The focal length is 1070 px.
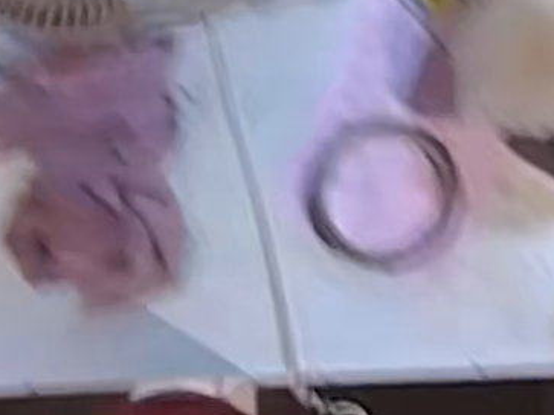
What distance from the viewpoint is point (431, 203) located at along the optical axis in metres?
0.671

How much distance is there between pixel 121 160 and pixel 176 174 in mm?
45

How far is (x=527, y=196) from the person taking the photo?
67.0 cm

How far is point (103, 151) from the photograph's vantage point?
25.76 inches

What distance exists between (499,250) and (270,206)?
0.466 feet

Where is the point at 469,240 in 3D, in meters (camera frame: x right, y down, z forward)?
(0.117, 0.020, 0.670)

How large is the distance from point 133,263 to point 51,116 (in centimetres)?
10.9

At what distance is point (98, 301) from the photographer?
2.173 feet

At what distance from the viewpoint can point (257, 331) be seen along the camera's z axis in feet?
2.184

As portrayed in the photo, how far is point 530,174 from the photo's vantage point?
2.205 ft

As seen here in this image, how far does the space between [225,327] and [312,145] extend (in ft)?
0.415

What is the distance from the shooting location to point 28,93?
2.194ft

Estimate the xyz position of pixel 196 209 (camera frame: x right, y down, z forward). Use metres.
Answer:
(-0.051, 0.001, 0.674)

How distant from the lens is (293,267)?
2.199 ft

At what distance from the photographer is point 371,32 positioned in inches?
27.17

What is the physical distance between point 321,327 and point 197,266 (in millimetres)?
85

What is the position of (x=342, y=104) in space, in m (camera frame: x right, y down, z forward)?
(0.041, -0.065, 0.684)

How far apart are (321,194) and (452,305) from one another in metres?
0.105
